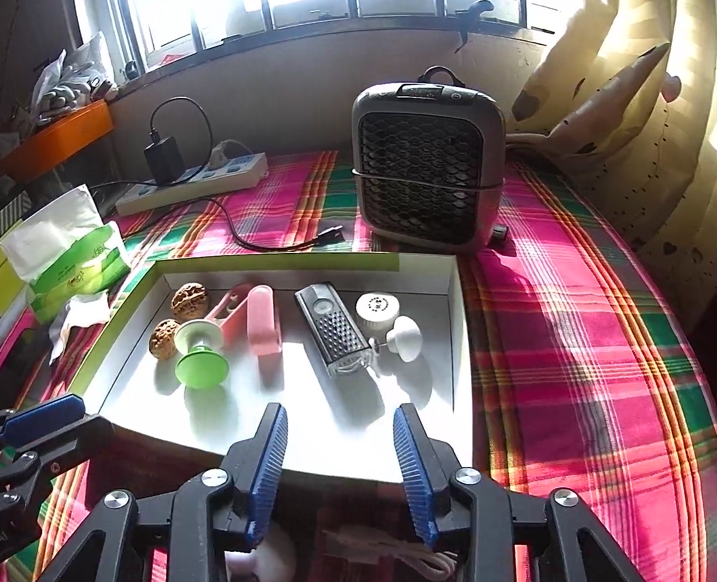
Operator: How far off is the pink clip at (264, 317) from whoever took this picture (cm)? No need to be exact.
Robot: 20
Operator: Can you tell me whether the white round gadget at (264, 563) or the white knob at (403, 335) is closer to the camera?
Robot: white round gadget
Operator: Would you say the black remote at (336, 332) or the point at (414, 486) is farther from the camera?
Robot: black remote at (336, 332)
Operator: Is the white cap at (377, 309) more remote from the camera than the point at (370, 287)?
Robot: No.
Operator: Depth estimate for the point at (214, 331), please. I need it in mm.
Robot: 199
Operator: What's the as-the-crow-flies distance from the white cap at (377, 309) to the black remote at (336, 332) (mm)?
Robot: 31
